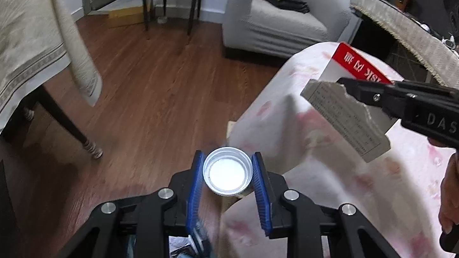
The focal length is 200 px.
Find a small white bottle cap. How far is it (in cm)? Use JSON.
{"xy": [228, 172], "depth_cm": 11.9}
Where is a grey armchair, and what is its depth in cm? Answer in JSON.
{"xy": [277, 11], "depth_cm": 97.8}
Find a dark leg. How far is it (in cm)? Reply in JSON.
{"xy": [70, 126], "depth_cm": 46.3}
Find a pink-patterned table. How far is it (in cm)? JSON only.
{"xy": [293, 100], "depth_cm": 21.0}
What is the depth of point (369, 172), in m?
0.15
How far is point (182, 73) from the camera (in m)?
1.03
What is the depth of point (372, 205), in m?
0.12
